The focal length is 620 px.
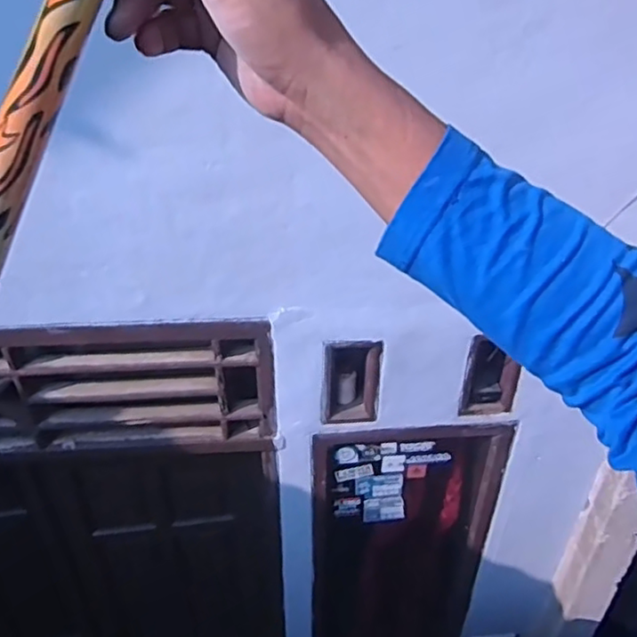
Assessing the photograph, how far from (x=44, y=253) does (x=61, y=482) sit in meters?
0.655

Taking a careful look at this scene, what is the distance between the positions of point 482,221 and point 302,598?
1.765m

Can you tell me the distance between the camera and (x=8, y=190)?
26.1cm

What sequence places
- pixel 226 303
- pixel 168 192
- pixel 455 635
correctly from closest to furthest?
pixel 168 192, pixel 226 303, pixel 455 635

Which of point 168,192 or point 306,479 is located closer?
point 168,192

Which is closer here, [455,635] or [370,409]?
[370,409]

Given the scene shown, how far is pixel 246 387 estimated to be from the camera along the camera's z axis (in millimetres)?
1592

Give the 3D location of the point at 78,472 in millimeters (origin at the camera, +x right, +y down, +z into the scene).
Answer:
(-586, 379, 1539)

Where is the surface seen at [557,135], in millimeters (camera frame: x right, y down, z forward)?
(424, -323, 1099)

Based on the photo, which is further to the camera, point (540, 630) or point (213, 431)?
point (540, 630)

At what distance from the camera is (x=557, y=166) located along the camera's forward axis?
111.9 cm

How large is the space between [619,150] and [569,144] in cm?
9.4

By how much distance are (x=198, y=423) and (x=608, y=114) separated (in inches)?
42.18

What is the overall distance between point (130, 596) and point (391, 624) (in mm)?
838

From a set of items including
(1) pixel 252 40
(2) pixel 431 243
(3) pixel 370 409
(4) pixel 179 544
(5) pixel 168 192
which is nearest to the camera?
(1) pixel 252 40

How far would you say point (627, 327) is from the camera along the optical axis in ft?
1.044

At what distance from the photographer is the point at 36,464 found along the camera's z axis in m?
1.492

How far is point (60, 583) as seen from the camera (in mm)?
1833

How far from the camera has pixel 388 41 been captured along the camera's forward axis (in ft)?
3.373

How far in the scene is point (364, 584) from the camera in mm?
1964

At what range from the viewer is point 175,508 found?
66.54 inches

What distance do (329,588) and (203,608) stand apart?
15.30 inches

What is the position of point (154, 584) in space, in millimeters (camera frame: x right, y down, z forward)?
(-479, 781, 1815)
